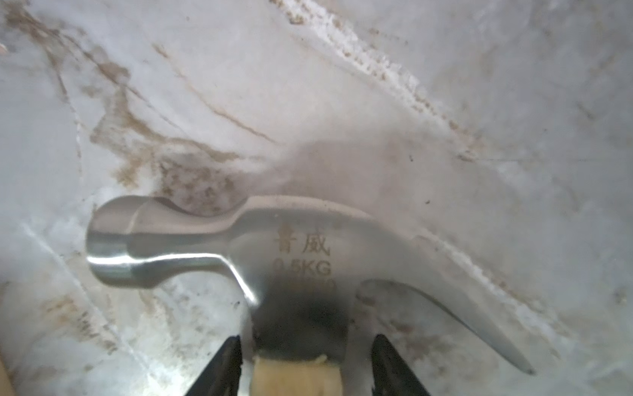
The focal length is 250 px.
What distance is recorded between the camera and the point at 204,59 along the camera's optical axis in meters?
0.10

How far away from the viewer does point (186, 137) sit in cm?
9.9

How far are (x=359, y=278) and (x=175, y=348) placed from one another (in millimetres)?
80

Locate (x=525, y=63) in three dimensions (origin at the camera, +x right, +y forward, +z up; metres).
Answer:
(0.077, 0.099, 0.046)

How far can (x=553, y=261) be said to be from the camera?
97mm

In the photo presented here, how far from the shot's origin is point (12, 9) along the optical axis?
0.10 meters

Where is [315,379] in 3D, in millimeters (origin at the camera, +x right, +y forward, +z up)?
(0, 78, -53)

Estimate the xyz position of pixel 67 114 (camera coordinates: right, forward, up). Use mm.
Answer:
(-101, 99, 31)

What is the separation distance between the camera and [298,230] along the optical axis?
0.08 m

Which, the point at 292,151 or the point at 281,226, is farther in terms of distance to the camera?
the point at 292,151

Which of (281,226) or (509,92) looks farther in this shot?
(509,92)

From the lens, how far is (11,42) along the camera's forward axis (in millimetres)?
100

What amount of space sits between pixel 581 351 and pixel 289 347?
10.8 cm

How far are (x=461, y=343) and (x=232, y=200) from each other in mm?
101

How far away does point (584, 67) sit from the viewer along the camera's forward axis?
0.324 feet

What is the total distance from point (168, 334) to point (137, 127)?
0.08 m

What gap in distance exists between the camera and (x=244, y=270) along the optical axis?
7.6cm

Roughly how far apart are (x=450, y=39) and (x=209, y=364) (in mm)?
135

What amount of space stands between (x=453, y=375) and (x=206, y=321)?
97 millimetres

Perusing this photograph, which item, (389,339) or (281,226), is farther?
(389,339)

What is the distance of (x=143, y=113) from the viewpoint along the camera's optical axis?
0.325 feet
